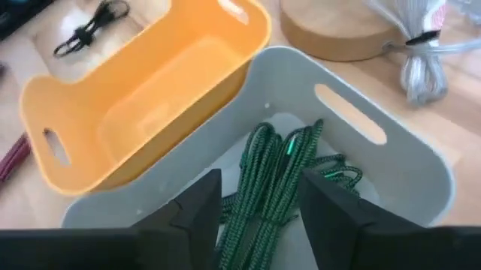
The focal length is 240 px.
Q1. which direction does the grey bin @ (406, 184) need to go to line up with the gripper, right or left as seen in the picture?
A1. Left

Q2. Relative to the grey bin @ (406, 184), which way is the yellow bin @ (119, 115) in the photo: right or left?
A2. Left

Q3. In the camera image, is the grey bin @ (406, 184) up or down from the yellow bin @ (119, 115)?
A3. Down

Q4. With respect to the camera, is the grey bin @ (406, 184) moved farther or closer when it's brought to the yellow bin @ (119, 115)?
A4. Farther

